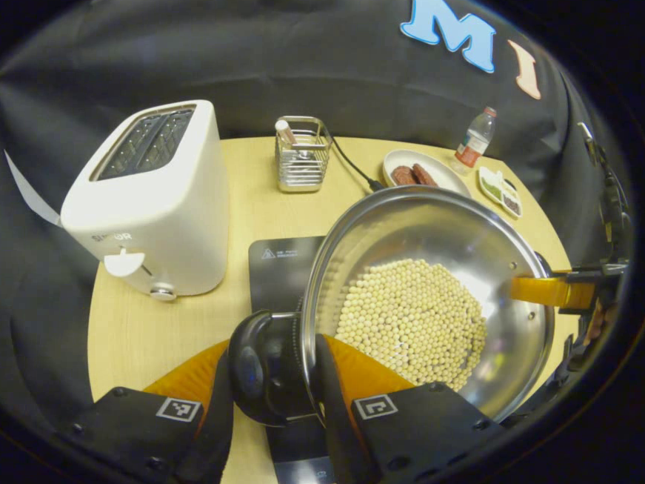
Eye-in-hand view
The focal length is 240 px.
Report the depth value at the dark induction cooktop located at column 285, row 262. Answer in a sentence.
The depth is 25.5 cm.

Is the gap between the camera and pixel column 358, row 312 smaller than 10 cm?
No

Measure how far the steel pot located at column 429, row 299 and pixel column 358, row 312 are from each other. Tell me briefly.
Straight line: 8.9 cm.

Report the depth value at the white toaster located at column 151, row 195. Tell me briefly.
Roughly 12.5 cm from the viewpoint.

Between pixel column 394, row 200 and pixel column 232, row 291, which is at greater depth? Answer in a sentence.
Pixel column 232, row 291 is more distant.

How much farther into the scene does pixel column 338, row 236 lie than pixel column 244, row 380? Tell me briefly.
About 6.9 cm further away.

